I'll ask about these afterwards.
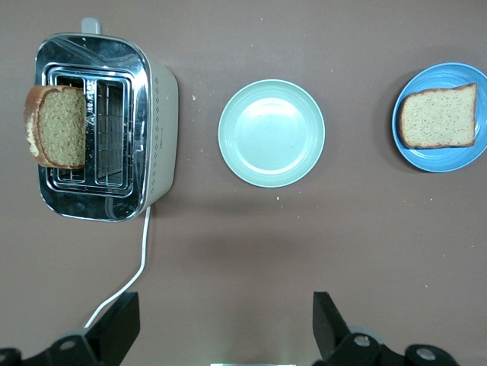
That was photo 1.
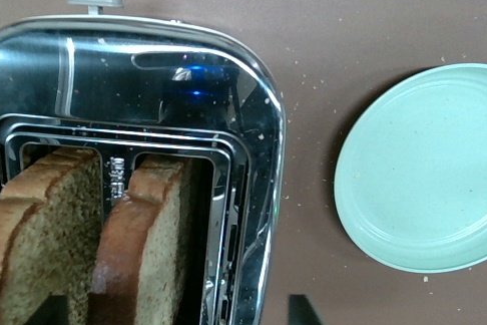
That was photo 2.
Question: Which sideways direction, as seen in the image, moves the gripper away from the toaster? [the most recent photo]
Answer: right

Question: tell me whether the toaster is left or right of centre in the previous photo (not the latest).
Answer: left

